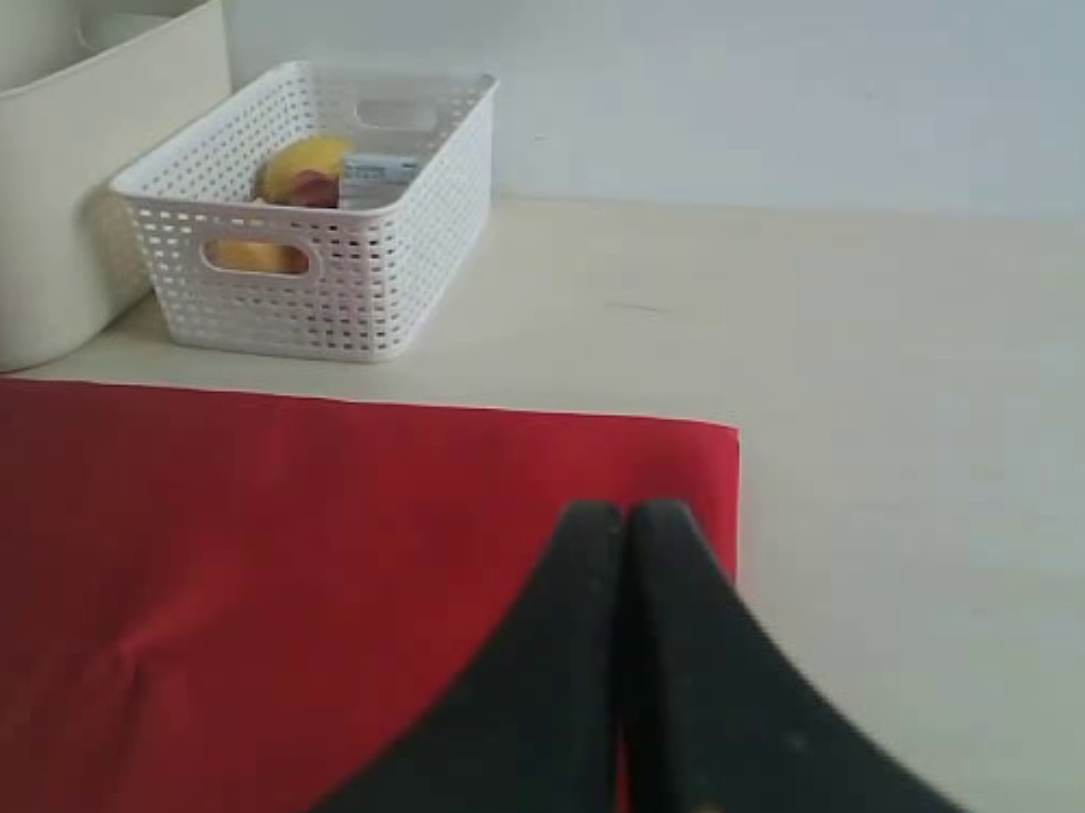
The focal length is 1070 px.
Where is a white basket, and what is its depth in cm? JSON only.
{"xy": [383, 264], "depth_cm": 51.7}
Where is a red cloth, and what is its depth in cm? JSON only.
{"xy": [198, 596], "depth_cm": 39.8}
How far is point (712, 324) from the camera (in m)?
0.580
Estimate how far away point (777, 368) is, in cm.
54.3
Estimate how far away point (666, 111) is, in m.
0.683
